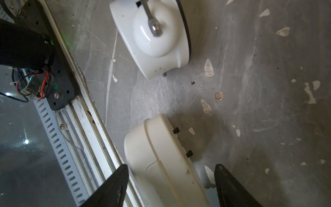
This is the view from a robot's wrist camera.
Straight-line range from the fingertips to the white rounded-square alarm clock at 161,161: 0.7 inches.
